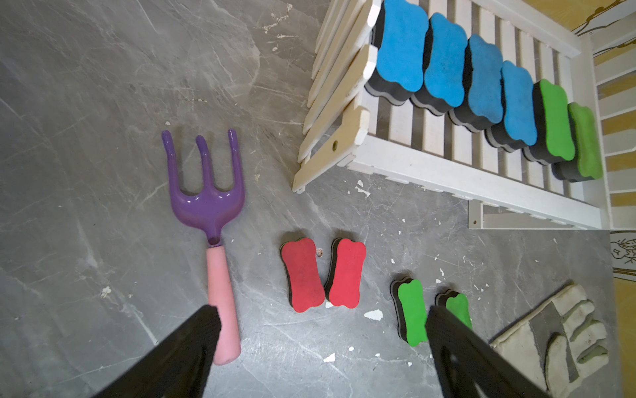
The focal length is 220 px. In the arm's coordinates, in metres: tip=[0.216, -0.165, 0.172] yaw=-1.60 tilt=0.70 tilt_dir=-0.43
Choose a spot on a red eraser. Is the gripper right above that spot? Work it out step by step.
Red eraser: at (296, 252)
Going straight down, the gripper lands at: (272, 265)
Gap right in the image ≈ 0.024 m
Gap up in the image ≈ 0.015 m
Image right, in the arm's axes = (cos(yaw), sin(yaw)) = (cos(-1.60), sin(-1.60)) = (-0.029, -1.000)
Image up, in the arm's axes = (-sin(yaw), cos(yaw)) = (1.000, -0.029)
Move = gap right × image right + gap up × image up = 0.024 × (-0.029, -1.000) + 0.015 × (1.000, -0.029) = (0.014, -0.024) m
New position = tip + move = (0.216, -0.165) + (0.014, -0.024) = (0.230, -0.189) m
Distance to move = √(0.014² + (-0.024)²) = 0.028 m
Lined up (within 0.02 m)? 0.028 ≥ 0.02, so no
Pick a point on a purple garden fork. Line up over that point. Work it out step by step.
Purple garden fork: at (206, 210)
Going straight down, the gripper lands at: (272, 265)
Gap right in the image ≈ -0.072 m
Gap up in the image ≈ 0.056 m
Image right, in the arm's axes = (cos(yaw), sin(yaw)) = (cos(-1.60), sin(-1.60)) = (-0.029, -1.000)
Image up, in the arm's axes = (-sin(yaw), cos(yaw)) = (1.000, -0.029)
Move = gap right × image right + gap up × image up = -0.072 × (-0.029, -1.000) + 0.056 × (1.000, -0.029) = (0.058, 0.070) m
New position = tip + move = (0.216, -0.165) + (0.058, 0.070) = (0.274, -0.095) m
Distance to move = √(0.058² + 0.070²) = 0.091 m
Lined up already (within 0.02 m)? 0.091 ≥ 0.02, so no
